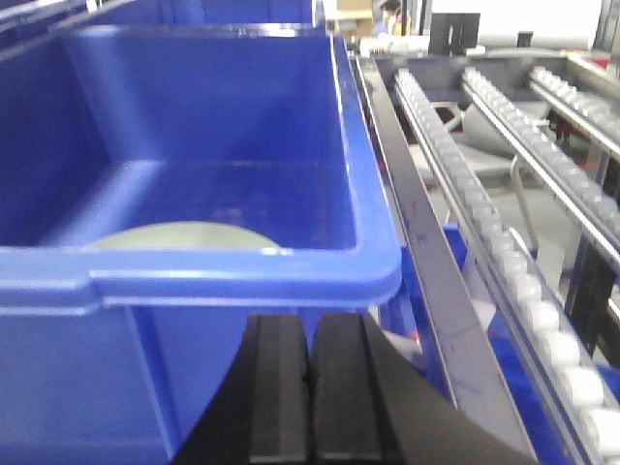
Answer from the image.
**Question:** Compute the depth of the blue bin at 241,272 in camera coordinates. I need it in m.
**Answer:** around 0.180 m

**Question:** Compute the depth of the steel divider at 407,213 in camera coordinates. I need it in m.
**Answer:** around 0.488 m

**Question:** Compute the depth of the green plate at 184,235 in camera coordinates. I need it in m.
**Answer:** around 0.448 m

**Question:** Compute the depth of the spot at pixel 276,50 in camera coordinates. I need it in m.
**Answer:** around 0.577 m

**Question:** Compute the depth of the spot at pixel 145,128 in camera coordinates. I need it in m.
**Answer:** around 0.630 m

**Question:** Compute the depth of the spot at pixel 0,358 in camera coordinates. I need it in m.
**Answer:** around 0.207 m

